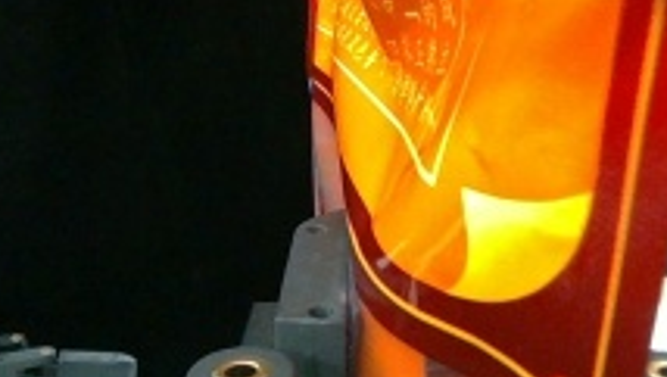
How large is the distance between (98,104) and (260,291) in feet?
1.556

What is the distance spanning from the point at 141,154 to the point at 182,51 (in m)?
0.187

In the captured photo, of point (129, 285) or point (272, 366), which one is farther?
point (129, 285)

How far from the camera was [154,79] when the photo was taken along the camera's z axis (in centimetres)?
115.0

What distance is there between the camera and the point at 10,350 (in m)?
0.365

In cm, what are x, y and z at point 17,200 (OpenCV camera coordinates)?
(-47.9, 2.0, 104.5)

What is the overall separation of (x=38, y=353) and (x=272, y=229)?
980 millimetres

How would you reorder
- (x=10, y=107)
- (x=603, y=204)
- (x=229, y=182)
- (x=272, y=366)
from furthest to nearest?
(x=229, y=182)
(x=10, y=107)
(x=272, y=366)
(x=603, y=204)

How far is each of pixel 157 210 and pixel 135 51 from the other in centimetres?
26.6

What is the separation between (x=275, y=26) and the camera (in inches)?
50.59

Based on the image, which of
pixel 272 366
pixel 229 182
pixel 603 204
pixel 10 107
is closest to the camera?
pixel 603 204

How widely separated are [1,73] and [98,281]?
35.6 centimetres

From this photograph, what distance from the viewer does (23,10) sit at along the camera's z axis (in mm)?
1021

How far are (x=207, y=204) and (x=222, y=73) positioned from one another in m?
0.235

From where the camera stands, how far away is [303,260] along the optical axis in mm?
98

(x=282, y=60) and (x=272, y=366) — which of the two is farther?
(x=282, y=60)

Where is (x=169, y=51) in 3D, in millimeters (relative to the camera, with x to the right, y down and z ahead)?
(-272, -227, 1162)

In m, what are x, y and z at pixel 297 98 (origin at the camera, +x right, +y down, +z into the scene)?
(-0.068, -0.174, 1.346)

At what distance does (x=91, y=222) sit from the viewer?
1.116 meters

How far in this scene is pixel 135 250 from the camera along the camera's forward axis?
3.834 feet

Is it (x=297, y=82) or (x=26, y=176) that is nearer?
(x=26, y=176)

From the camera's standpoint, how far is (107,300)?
3.768ft

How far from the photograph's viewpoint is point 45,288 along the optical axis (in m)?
1.084
